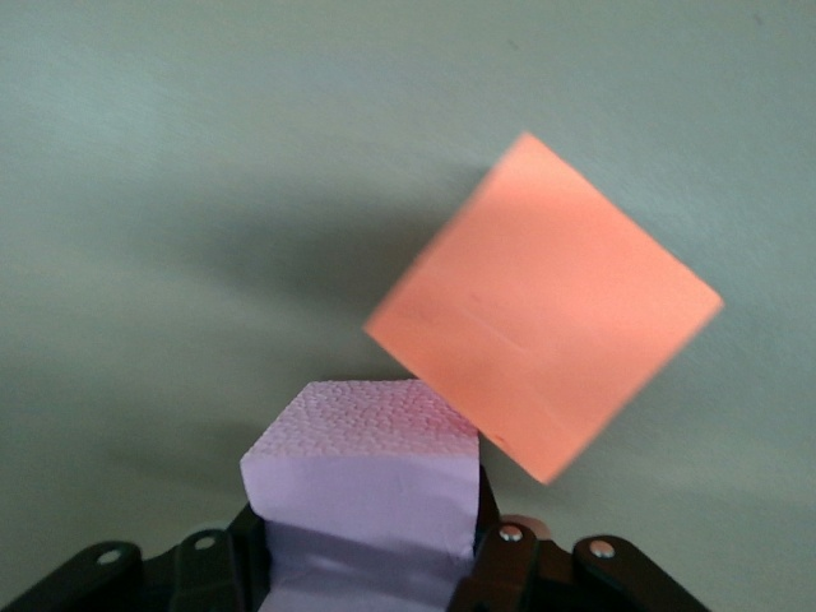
Query: Suppose a coordinate system puts the orange block seen at (x=542, y=306) at a higher x than the purple block seen at (x=361, y=478). Toward which image side, right or left, does x increase?
Result: right
Query: From the camera's view, to catch the orange block seen at (x=542, y=306) before it topples sideways into the purple block seen at (x=361, y=478), put the support on its right or left side?
Result: left
